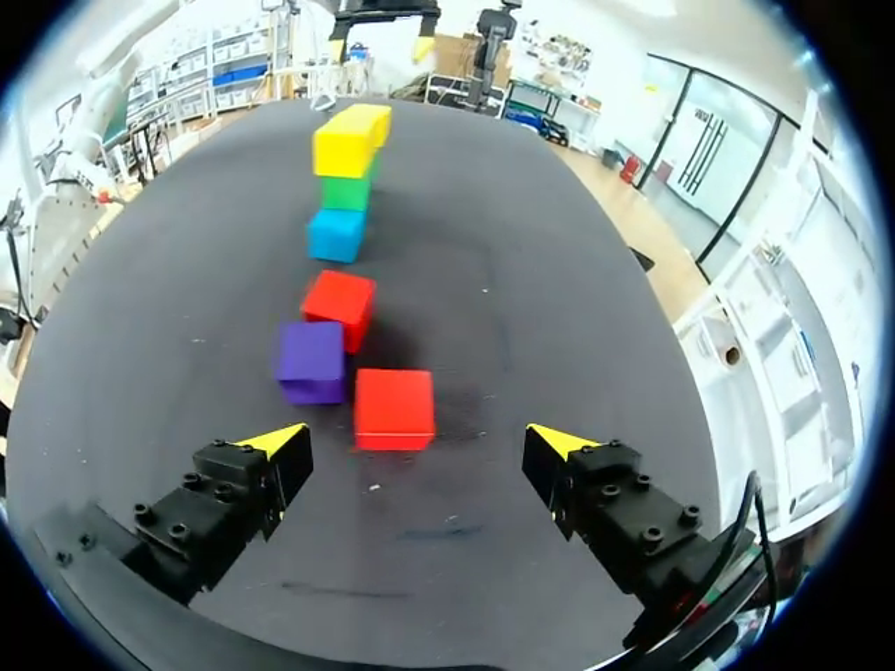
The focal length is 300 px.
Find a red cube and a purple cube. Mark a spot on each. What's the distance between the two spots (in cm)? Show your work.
Red cube: pixel (393, 399), depth ≈ 11.9 cm
Purple cube: pixel (312, 345), depth ≈ 12.6 cm
Offset in the image plane ≈ 4.3 cm
Depth offset = 12.6 - 11.9 = 0.7 cm
Total distance = √(offset in the image plane² + depth offset²) = √(4.3² + 0.7²) = 4.4 cm
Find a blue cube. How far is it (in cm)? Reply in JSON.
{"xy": [337, 229], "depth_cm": 17.9}
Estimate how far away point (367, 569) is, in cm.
9.6
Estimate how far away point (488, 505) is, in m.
0.123
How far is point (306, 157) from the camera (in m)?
0.301
